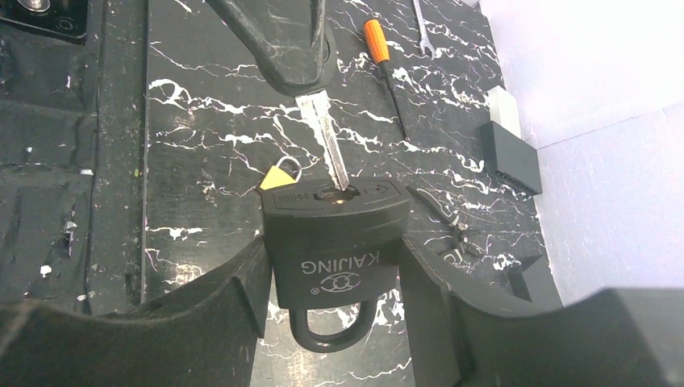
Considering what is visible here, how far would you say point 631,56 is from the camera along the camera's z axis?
0.60 meters

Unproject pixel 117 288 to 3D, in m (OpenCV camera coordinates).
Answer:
(-0.173, 0.070, 0.267)

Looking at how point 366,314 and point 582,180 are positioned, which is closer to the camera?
point 366,314

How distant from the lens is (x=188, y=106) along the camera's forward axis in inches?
13.13

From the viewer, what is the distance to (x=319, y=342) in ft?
0.51

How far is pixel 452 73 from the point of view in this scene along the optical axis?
646mm

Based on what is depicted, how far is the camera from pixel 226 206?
329 millimetres

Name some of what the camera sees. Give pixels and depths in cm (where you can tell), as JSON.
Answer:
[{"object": "silver key", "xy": [327, 145]}, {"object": "black padlock", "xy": [337, 243], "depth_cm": 12.6}]

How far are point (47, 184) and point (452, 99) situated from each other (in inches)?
22.69

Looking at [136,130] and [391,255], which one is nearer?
[391,255]

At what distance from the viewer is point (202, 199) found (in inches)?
12.51

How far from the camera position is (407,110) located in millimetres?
536

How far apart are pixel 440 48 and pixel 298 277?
2.067 ft

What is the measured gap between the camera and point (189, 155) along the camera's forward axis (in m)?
0.32

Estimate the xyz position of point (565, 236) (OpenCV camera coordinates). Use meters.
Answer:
(0.429, 0.076, 0.667)

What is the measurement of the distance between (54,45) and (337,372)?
384 millimetres

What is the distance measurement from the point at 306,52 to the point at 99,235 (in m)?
0.25

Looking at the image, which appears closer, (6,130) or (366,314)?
(366,314)
